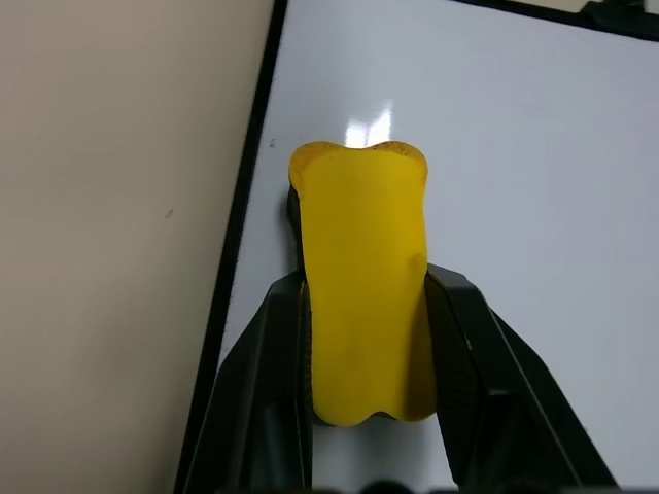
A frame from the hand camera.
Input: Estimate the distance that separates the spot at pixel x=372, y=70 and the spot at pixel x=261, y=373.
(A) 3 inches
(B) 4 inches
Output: B
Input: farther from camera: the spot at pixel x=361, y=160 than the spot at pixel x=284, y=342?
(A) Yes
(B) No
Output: A
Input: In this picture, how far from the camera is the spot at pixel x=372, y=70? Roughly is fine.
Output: 5 inches.
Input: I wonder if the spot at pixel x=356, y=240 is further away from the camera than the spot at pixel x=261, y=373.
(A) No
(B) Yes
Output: B
